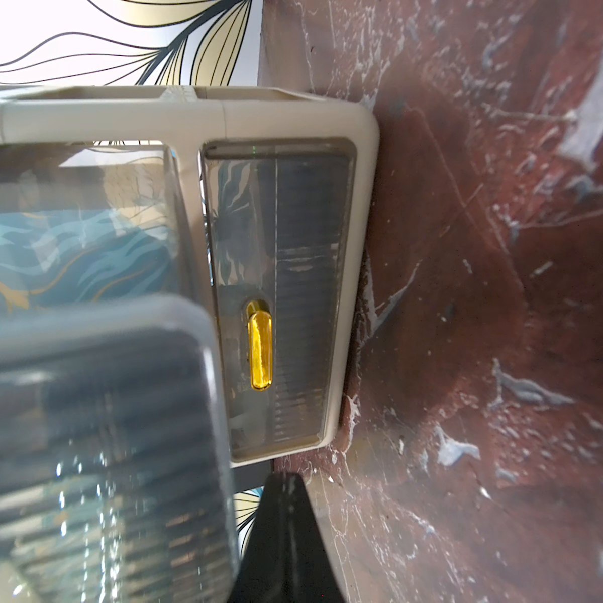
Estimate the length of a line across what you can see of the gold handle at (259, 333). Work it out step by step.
True span: about 4.9 cm
Edge pixels: (258, 301), (262, 390)
Apparent span = sqrt((262 - 258)^2 + (390 - 301)^2) = 89 px
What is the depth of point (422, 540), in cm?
15.5
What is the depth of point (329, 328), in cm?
19.5
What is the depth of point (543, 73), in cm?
8.0
